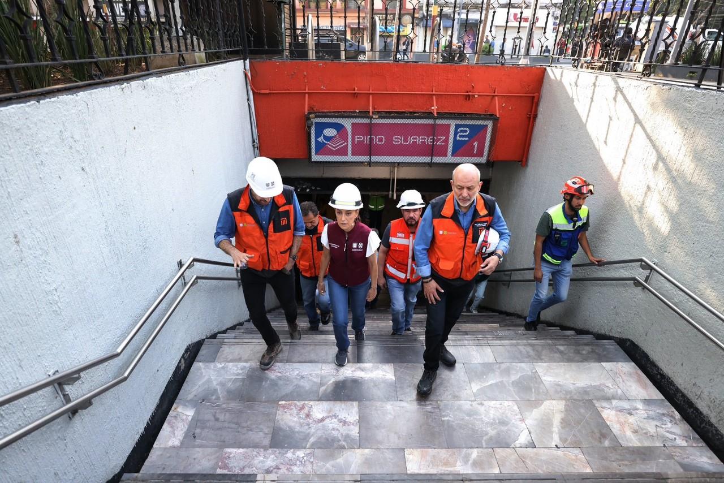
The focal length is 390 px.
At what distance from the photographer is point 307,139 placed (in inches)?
240

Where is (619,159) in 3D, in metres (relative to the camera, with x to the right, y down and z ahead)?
(2.64, -0.84, 3.98)

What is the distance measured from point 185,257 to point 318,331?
1763 millimetres

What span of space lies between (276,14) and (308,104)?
11.6 feet

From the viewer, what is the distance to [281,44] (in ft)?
27.7

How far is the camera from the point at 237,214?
9.75ft

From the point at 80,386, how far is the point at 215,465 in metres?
0.99

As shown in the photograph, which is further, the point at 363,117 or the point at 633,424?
the point at 363,117

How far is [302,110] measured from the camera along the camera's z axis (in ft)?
19.5

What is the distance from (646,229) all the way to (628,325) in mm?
935

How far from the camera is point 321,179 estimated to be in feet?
26.7

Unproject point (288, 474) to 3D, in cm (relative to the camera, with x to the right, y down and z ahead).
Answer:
(-47, 147, 245)

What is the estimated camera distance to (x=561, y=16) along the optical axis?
560cm

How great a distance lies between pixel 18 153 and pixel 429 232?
234 centimetres

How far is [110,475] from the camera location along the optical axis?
2.36 metres

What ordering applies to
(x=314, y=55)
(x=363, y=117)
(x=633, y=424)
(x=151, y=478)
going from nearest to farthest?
(x=151, y=478) < (x=633, y=424) < (x=363, y=117) < (x=314, y=55)

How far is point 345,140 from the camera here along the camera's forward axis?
6.04 m

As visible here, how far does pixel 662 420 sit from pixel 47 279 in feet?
13.5

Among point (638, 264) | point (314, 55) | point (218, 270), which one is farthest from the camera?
point (314, 55)

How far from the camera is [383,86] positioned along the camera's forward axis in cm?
589

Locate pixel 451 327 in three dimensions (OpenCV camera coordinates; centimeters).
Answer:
(76, 73, 329)

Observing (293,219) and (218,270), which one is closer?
(293,219)

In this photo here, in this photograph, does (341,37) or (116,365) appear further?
(341,37)
